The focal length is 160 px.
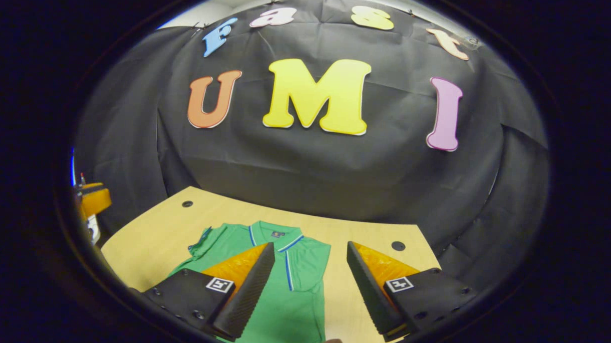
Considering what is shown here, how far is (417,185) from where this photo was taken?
48.1 centimetres

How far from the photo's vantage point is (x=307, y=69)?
1.494 ft

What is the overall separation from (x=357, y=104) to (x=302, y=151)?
0.26 m

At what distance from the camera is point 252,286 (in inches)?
2.81

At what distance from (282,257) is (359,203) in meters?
0.35

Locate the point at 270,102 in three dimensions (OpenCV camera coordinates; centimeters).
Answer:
(-12.6, -28.0, 51.4)

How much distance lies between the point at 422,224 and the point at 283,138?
70.3cm

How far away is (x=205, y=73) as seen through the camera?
49.4cm

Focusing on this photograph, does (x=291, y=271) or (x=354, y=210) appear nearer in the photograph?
(x=291, y=271)

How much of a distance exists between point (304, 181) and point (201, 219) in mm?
437

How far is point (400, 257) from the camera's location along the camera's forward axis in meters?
0.37

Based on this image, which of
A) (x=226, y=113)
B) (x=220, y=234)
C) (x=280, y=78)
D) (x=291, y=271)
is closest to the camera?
(x=291, y=271)

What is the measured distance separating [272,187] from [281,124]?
0.28m

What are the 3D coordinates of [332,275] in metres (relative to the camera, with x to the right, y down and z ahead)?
(0.069, 0.304, 0.327)

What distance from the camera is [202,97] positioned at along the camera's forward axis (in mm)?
533

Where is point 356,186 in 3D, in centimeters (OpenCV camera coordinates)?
(18.0, 6.0, 54.0)

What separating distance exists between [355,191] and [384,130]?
261 mm

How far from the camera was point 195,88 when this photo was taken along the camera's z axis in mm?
522

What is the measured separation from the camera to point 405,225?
1.789 feet

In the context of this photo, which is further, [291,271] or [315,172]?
[315,172]

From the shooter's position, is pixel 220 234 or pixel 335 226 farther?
pixel 335 226

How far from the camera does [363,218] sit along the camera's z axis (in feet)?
1.92

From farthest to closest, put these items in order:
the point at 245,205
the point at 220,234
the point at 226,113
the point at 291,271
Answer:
the point at 245,205, the point at 226,113, the point at 220,234, the point at 291,271
